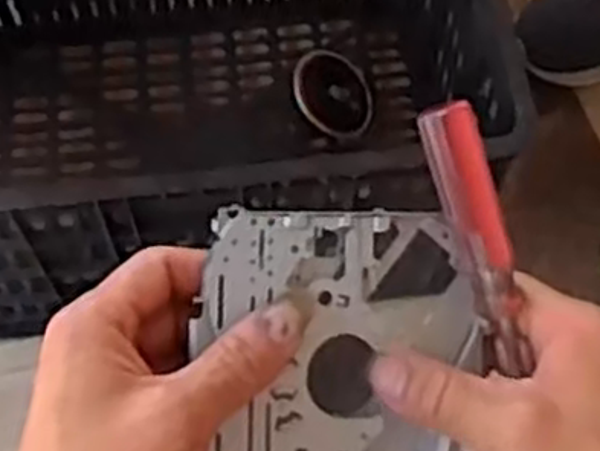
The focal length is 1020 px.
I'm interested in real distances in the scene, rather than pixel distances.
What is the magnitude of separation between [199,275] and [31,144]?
2.073 feet

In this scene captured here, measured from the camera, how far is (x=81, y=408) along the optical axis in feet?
1.126

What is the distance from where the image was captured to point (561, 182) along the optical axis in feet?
3.351

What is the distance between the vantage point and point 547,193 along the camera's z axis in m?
1.028

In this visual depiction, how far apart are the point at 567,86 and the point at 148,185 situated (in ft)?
1.718

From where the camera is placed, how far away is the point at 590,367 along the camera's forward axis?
1.227ft

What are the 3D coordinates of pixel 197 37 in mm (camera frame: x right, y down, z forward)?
(-105, -193, 1032)

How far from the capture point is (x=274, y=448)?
391 millimetres

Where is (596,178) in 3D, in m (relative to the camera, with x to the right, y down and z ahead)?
(0.288, -0.047, 1.001)

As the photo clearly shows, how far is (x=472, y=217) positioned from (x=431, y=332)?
57 millimetres

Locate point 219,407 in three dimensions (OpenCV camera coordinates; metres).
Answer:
(-0.028, 0.061, 0.356)

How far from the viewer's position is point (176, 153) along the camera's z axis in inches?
38.44

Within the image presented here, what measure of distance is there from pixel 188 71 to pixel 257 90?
7.9cm

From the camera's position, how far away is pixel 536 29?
0.979 m

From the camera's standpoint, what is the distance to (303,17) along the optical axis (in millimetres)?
1028

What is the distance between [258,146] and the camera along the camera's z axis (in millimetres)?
988

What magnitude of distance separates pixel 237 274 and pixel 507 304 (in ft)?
0.346
